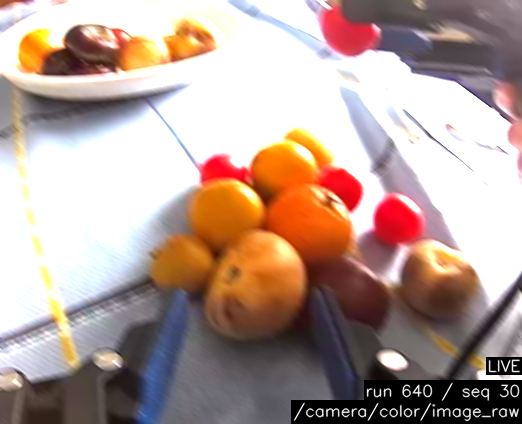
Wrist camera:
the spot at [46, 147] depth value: 20 cm.
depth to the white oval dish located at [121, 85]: 21 cm.
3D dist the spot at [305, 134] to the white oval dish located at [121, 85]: 13 cm.
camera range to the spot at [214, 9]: 35 cm.
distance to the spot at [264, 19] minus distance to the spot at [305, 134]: 22 cm.
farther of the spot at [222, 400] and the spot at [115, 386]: The spot at [222, 400].
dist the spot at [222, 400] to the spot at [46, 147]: 19 cm.
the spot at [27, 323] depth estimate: 13 cm.
